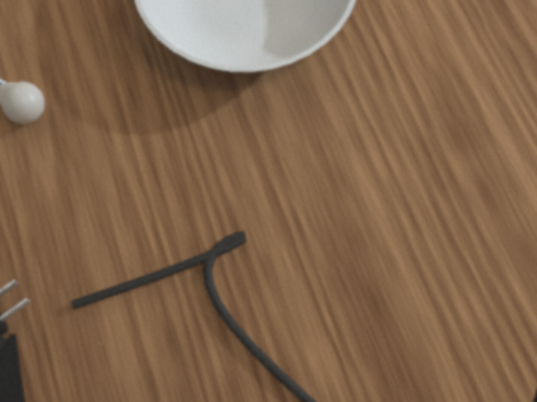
Measured against the claw, the bulb at pixel (15, 98) lies left.
Only counting the approach direction, the bulb at pixel (15, 98) is forward of the fingertip plane by 28.7 centimeters.
In the photo, the surface at (50, 173) is found to the left of the gripper.
The side offset from the fingertips to the surface at (281, 170) works out to 2.5 centimeters to the right.
